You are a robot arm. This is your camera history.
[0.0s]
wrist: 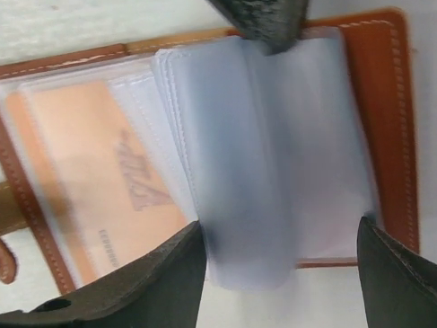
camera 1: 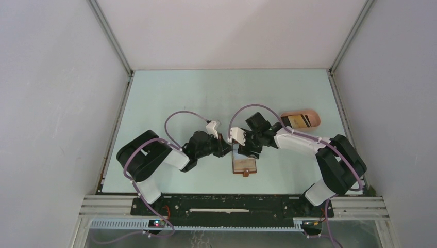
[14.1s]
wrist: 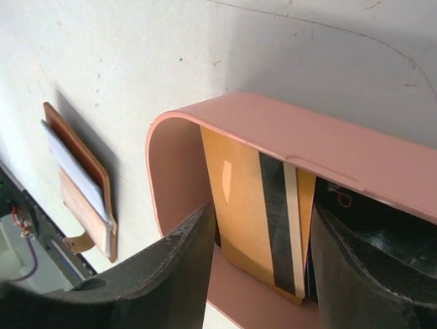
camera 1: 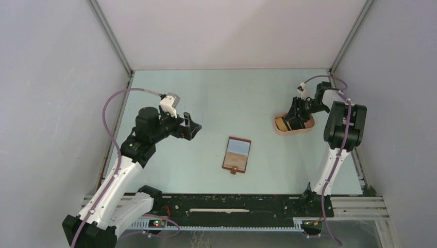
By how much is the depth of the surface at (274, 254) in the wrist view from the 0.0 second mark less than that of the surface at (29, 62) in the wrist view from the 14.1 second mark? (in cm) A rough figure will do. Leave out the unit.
23
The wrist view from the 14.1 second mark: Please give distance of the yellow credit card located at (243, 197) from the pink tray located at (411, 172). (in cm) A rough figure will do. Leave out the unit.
8
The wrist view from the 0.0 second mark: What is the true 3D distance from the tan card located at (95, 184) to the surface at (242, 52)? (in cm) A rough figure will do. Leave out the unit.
8
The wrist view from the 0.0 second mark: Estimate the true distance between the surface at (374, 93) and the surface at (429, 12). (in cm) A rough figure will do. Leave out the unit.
4
